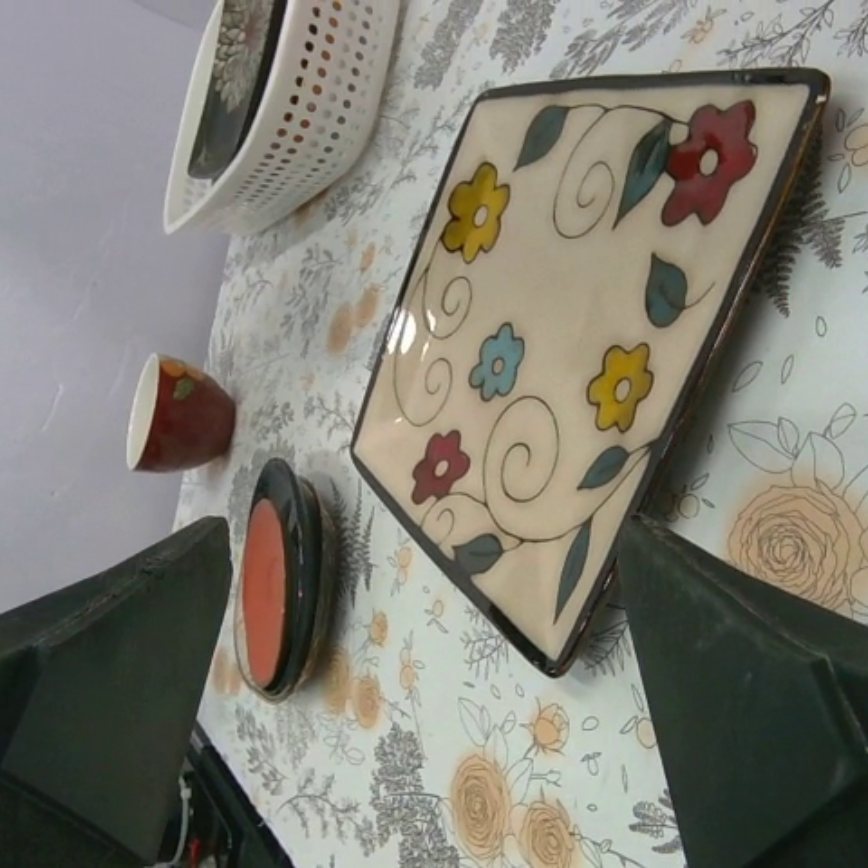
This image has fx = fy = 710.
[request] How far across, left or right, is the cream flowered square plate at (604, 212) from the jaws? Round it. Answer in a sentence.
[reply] Measured sideways from the fingers, the position of the cream flowered square plate at (604, 212) is 0.07 metres to the right.
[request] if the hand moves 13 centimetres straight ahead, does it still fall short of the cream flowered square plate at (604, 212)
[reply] yes
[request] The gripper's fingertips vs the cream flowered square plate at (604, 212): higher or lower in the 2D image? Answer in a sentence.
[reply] In the 2D image, the gripper's fingertips appear lower than the cream flowered square plate at (604, 212).
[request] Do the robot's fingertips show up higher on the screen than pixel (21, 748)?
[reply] Yes.
